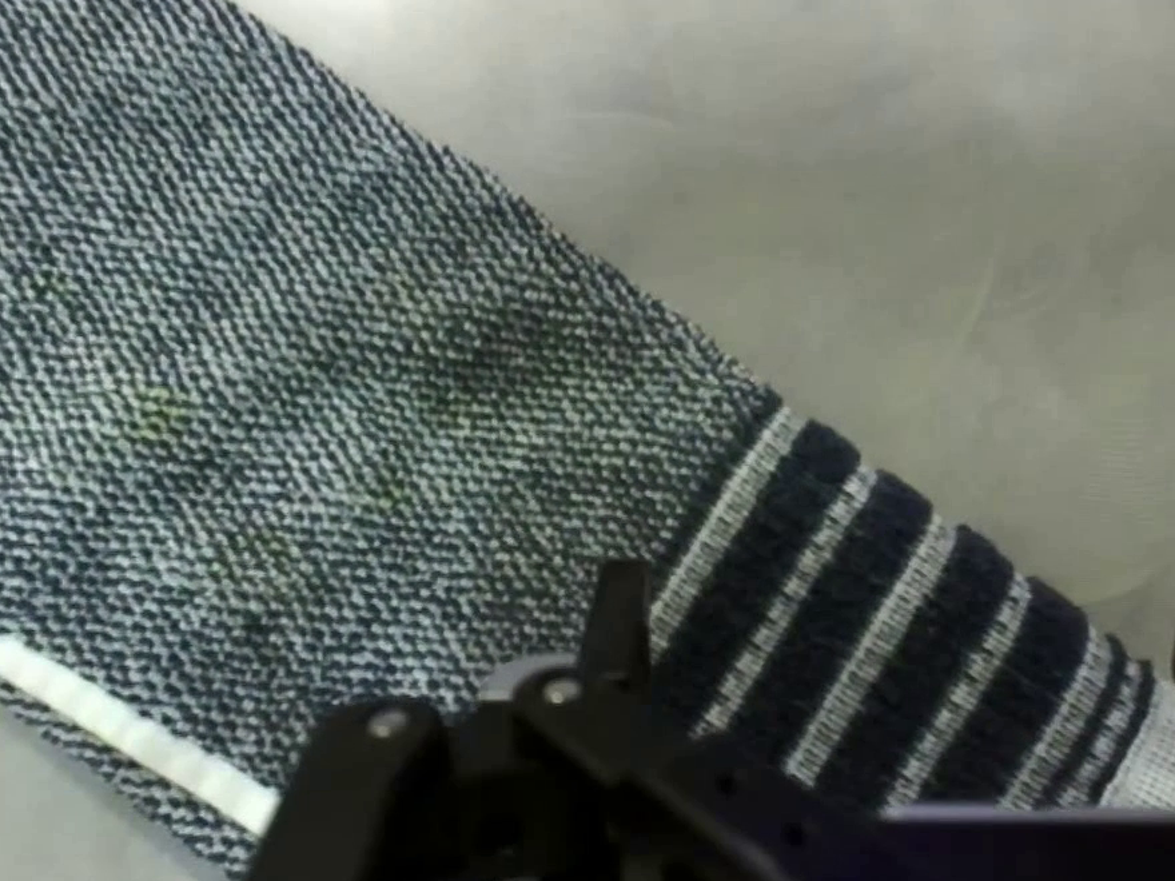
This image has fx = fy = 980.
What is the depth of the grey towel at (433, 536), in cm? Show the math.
Real size: about 13.9 cm
Edges: (200, 854), (623, 278)
Apparent size = sqrt((623 - 200)^2 + (854 - 278)^2) = 715 px
Depth = focal length * real size / apparent size = 980 * 13.9 / 715 = 19.1 cm
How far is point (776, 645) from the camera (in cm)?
19.8
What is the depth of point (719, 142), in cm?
23.7
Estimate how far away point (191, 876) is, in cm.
19.4
